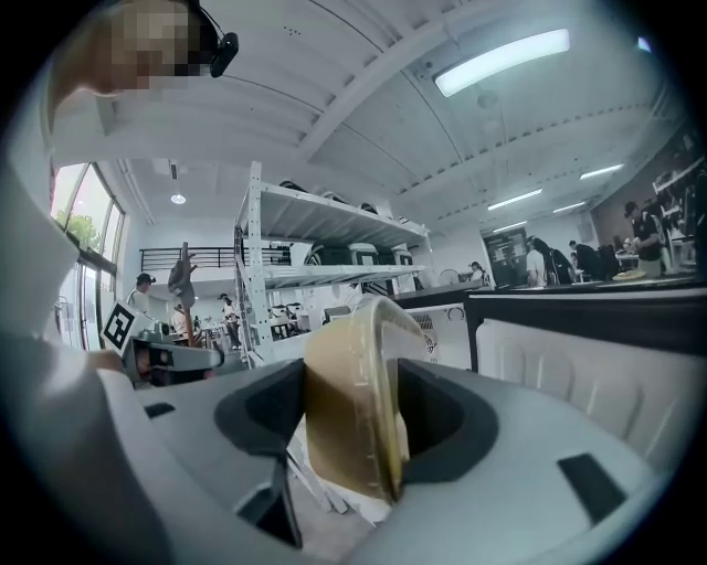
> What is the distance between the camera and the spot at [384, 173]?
The camera is 85.3 inches from the spot at [384, 173].
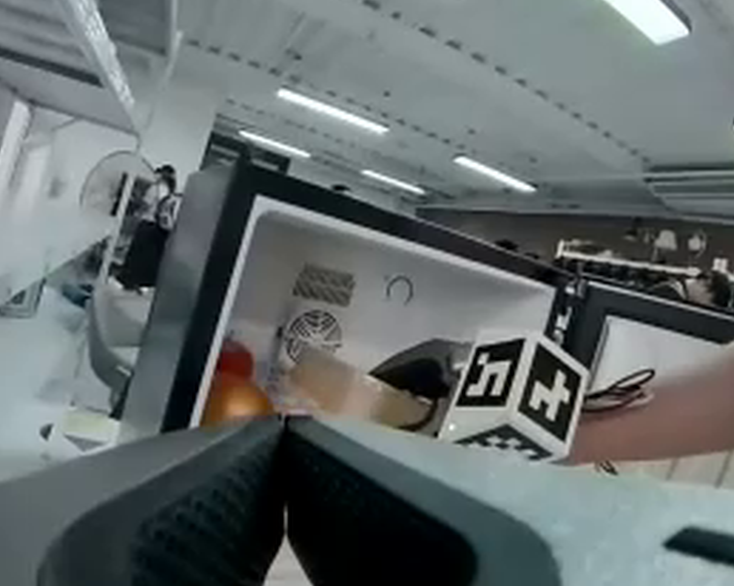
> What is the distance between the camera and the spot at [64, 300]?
The camera is 60.8 inches from the spot at [64, 300].
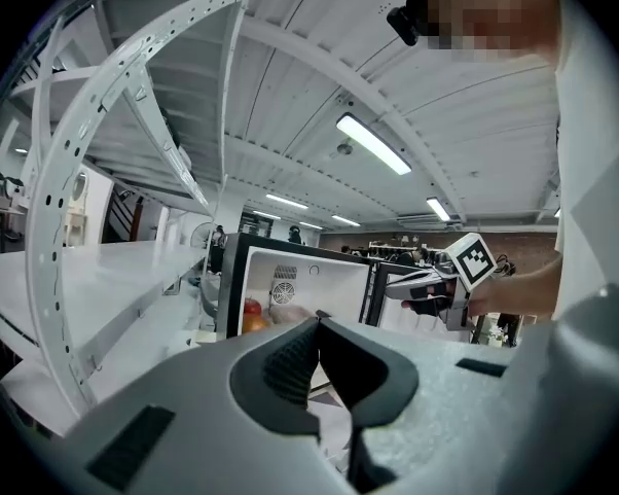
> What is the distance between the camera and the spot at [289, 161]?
The camera is 106.4 inches from the spot at [289, 161].
